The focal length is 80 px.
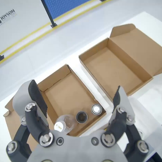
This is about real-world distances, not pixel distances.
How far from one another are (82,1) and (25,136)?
2.73 m

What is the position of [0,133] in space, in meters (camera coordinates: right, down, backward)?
(-0.470, 0.306, -0.422)

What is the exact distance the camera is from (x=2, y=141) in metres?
0.41

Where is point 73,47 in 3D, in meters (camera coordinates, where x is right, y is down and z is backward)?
(-0.146, -0.681, -1.667)

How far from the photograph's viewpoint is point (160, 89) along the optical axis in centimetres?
40.2

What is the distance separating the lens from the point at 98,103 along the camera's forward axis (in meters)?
0.38

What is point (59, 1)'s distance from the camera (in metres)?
1.69

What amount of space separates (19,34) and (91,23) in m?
1.65

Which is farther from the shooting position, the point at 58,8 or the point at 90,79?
the point at 58,8

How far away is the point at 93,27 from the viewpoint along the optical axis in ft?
5.92

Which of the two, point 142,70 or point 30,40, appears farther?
point 30,40

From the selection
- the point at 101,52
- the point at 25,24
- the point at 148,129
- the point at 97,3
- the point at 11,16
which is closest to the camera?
the point at 148,129

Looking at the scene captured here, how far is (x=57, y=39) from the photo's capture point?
181.1 centimetres

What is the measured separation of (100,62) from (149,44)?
0.33m

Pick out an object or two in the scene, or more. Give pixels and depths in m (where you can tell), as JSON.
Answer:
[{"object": "black cup", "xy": [81, 116], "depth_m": 0.356}, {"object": "clear plastic bin", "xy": [148, 122]}, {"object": "small metal can", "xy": [96, 109], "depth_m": 0.316}, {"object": "white cap", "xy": [59, 126], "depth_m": 0.237}]

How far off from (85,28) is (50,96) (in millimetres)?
1864

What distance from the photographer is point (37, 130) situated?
0.07m

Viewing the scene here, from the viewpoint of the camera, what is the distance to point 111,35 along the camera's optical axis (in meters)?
0.47
